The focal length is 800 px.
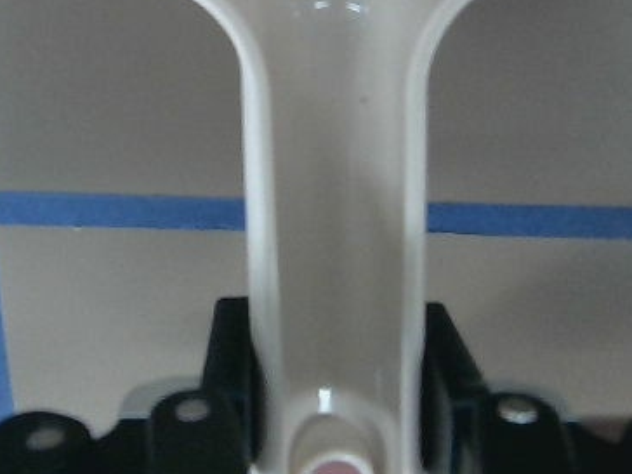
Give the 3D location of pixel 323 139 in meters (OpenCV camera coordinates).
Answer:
(0.001, -0.017, 0.140)

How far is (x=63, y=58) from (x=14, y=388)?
0.10 m

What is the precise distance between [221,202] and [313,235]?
0.08m

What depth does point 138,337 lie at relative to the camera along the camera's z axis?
23.4cm

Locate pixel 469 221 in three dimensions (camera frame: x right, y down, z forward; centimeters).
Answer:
(4.2, -0.4, 22.4)

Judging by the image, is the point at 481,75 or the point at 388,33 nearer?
the point at 388,33

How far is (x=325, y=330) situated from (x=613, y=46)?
0.382 feet

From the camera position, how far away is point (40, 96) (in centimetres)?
20.4

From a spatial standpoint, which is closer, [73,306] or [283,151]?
[283,151]

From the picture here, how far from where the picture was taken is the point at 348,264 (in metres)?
0.14

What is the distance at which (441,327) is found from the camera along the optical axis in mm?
143

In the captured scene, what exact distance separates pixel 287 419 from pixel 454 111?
102 millimetres

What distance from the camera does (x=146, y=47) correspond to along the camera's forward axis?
201 millimetres

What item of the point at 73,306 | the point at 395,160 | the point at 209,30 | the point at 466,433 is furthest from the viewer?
the point at 73,306

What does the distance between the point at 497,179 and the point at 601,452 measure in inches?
4.67

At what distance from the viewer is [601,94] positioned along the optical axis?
21.2cm

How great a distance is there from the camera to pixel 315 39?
0.14 metres

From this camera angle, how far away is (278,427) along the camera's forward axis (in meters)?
0.14

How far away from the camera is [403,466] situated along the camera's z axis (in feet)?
0.47

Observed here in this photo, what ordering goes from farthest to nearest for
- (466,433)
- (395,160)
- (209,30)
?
(209,30), (395,160), (466,433)

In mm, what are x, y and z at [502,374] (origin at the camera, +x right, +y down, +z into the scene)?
(55, 40, 244)

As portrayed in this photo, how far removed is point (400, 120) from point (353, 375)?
4.7 centimetres

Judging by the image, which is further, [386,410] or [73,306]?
[73,306]
